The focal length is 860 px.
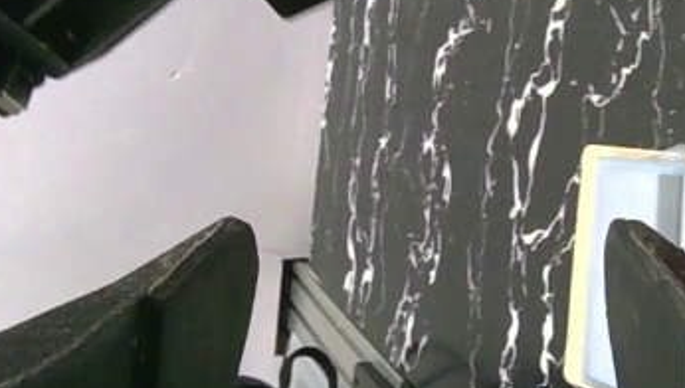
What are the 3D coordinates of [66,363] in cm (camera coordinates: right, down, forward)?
(-2.6, 1.6, 8.9)

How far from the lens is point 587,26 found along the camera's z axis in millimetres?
381

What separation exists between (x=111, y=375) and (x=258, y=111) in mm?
710

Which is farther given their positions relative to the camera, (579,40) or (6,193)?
(6,193)

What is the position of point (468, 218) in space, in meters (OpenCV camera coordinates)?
(0.073, 0.014, 0.493)

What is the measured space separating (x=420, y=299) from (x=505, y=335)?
0.114 meters

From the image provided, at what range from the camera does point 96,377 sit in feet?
0.299

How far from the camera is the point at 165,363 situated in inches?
4.34

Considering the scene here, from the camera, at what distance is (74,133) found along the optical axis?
0.762m

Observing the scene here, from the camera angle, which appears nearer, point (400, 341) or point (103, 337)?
point (103, 337)

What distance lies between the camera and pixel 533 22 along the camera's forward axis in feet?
1.397

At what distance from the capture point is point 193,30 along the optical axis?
30.03 inches

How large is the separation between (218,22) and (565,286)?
0.471 meters

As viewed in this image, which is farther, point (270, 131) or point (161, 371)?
point (270, 131)

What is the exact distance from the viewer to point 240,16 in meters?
0.770

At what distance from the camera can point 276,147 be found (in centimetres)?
80.9

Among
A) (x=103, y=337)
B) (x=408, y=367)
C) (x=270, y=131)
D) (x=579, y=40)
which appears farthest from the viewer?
(x=270, y=131)

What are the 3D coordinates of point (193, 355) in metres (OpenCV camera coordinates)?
(-0.019, 0.021, 0.121)

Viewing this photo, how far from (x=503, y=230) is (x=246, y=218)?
41.2 cm

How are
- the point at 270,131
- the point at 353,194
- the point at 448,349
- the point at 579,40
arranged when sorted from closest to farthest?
the point at 579,40, the point at 448,349, the point at 353,194, the point at 270,131

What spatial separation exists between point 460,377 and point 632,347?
38.3 centimetres

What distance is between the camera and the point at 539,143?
1.368 ft

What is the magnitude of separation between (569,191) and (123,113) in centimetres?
48.0
